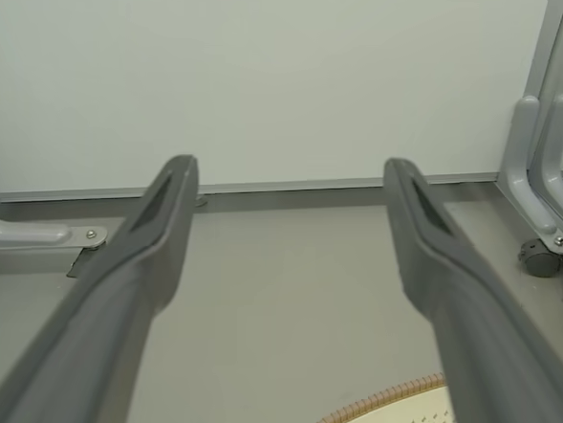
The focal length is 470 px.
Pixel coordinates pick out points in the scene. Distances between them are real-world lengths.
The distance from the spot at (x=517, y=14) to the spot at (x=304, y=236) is 20.1 inches.
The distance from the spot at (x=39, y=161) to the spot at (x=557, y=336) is 33.9 inches.
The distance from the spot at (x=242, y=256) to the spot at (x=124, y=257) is 29.8 inches.
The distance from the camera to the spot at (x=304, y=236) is 34.1 inches.
